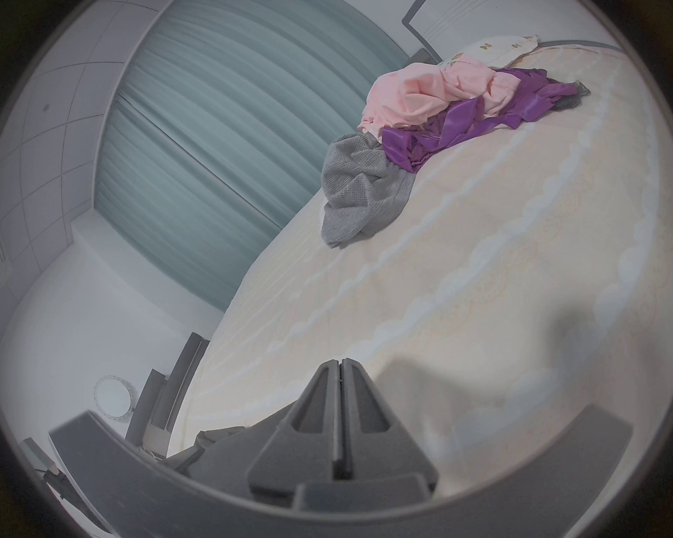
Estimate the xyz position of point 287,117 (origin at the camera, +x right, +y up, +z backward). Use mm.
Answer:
(-347, 1078, -1035)

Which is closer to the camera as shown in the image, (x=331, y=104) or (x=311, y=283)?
(x=311, y=283)

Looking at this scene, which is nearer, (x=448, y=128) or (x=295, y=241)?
(x=448, y=128)

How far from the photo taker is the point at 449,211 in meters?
0.146

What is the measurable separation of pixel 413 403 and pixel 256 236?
1750mm

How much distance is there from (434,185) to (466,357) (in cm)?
19.0

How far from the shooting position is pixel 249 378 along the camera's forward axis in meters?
0.239

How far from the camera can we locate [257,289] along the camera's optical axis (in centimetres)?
58.3

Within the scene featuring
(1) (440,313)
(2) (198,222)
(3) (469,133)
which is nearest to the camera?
(1) (440,313)

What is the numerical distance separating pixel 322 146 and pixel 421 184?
126.0cm

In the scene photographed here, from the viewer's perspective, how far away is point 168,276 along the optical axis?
73.27 inches

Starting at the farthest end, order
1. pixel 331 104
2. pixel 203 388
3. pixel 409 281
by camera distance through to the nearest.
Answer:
1. pixel 331 104
2. pixel 203 388
3. pixel 409 281

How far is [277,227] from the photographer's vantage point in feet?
5.078

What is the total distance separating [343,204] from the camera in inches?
9.61

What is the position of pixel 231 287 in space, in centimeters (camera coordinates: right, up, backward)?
(-123.6, -21.2, -197.5)

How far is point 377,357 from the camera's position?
0.117 meters

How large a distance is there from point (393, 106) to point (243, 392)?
1.560 feet

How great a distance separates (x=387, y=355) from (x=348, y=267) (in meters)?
0.124

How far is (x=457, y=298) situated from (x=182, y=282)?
277.6 centimetres

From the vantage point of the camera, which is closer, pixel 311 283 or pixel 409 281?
pixel 409 281

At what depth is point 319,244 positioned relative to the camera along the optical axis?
35.9 centimetres

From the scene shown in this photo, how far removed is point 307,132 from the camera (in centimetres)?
110.8

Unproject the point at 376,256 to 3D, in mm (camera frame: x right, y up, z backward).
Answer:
(43, 14, -191)
